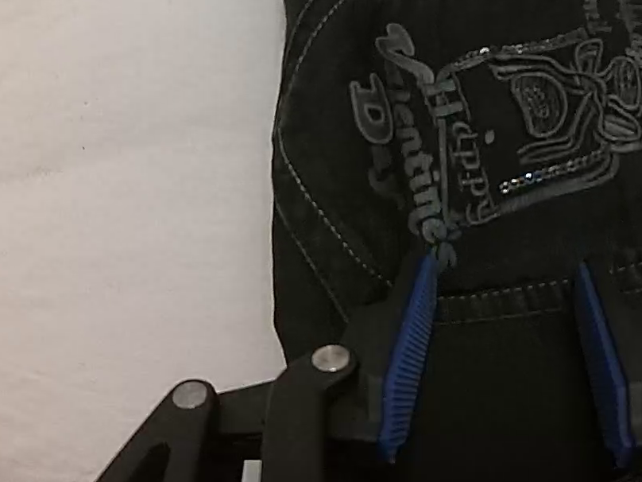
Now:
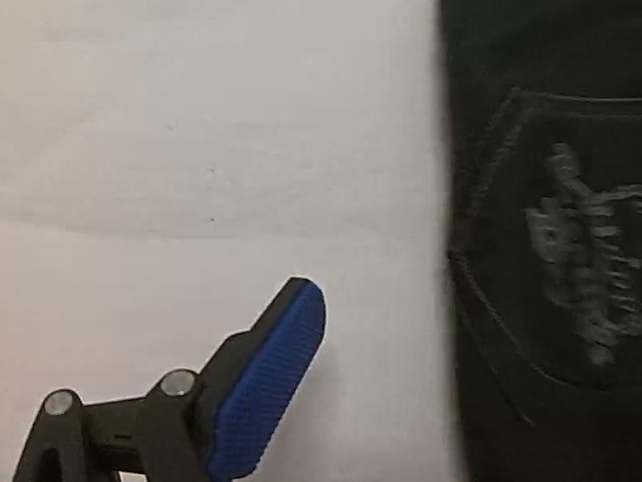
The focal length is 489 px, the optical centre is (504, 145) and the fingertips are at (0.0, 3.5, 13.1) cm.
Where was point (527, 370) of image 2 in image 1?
[352, 265]
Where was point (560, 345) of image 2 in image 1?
[390, 241]
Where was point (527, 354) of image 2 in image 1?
[351, 247]
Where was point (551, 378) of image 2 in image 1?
[379, 278]
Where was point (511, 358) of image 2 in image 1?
[331, 249]
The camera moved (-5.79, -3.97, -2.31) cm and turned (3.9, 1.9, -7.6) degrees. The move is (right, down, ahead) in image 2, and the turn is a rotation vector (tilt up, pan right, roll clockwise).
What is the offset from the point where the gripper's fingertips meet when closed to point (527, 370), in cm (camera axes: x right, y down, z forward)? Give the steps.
Match in image 1: (352, 265)
Lens distortion: significant, but it mostly cancels in the depth
Without the rotation = (352, 265) rotated by (-3.9, -1.9, 7.6) degrees = (314, 279)
Shift in x = 314 − 527 = -213 px
Pixels from centre = 314 − 504 = -190 px
Depth = (focal length × move right − pixels from centre × move ahead) ÷ shift = (489 × (-5.79) − (-190) × (-2.31)) ÷ (-213) = (-2831.31 − 438.9) ÷ (-213) = -3270.21 ÷ (-213) = 15.4 cm
Right of the camera ≈ 0.8 cm
Down from the camera ≈ 7.6 cm
From the fingertips = (right, down, depth) − fingertips = (0.8, 7.6, 15.4) − (0.0, 3.5, 13.1) = (0.8, 4.1, 2.3) cm
Between the fingers? no
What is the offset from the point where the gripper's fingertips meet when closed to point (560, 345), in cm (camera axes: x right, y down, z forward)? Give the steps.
Match in image 1: (390, 241)
Lens distortion: significant, but it mostly cancels in the depth
Without the rotation = (390, 241) rotated by (-3.9, -1.9, 7.6) degrees = (357, 259)
Shift in x = 357 − 560 = -203 px
Pixels from centre = 357 − 504 = -147 px
Depth = (focal length × move right − pixels from centre × move ahead) ÷ shift = (489 × (-5.79) − (-147) × (-2.31)) ÷ (-203) = (-2831.31 − 339.57) ÷ (-203) = -3170.88 ÷ (-203) = 15.6 cm
Right of the camera ≈ 1.9 cm
Down from the camera ≈ 6.8 cm
From the fingertips = (right, down, depth) − fingertips = (1.9, 6.8, 15.6) − (0.0, 3.5, 13.1) = (1.9, 3.3, 2.5) cm
Between the fingers? no
